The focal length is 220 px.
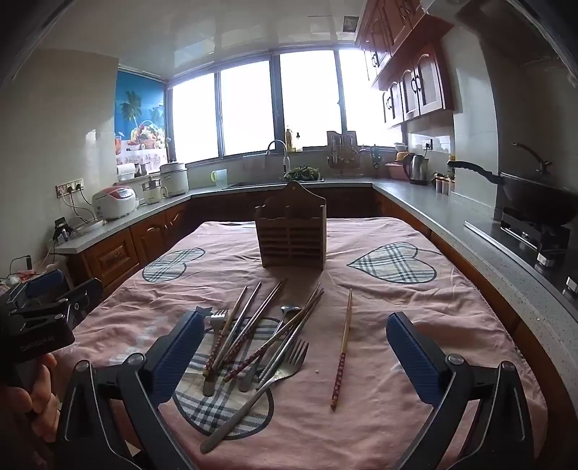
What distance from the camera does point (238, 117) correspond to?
2075 mm

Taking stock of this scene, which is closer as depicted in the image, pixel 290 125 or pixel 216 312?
pixel 216 312

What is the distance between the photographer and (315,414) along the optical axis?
18.4 centimetres

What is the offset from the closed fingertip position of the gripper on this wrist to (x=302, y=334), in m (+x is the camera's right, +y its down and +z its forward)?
(0.012, 0.087, 0.172)

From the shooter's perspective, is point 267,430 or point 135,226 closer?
point 267,430

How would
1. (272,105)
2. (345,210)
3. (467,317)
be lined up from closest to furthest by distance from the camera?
(467,317) < (345,210) < (272,105)

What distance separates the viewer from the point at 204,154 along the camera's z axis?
2.26 m

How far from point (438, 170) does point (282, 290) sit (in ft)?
5.14

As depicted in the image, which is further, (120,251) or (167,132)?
(167,132)

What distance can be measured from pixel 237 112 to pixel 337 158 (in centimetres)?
125.1

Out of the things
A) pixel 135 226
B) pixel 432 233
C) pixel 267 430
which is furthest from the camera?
pixel 135 226

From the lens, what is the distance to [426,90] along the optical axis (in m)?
0.85

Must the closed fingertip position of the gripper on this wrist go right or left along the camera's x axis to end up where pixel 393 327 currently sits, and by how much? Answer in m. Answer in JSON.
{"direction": "right", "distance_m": 0.048}

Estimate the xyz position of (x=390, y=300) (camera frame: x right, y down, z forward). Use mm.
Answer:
(167, 90, 353)

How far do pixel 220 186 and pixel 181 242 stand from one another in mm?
1367

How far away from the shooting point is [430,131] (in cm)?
135.8

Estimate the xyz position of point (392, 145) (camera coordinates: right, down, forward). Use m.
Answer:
(1.011, -1.045, 1.938)

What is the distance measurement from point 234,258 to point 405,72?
5.174 ft

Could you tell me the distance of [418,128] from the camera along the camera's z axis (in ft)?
5.15

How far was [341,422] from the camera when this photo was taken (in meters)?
0.17

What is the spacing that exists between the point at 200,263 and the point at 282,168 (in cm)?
166.8

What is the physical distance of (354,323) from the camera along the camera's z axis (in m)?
0.31

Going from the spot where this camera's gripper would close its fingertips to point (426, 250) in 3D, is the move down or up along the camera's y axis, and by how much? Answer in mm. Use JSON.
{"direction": "up", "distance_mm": 32}

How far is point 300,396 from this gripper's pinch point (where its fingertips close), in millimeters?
151

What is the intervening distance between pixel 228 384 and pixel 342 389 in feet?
0.45

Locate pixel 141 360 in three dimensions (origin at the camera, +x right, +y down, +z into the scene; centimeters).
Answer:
(-5.7, 4.2, 6.1)

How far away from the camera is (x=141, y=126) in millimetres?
1665
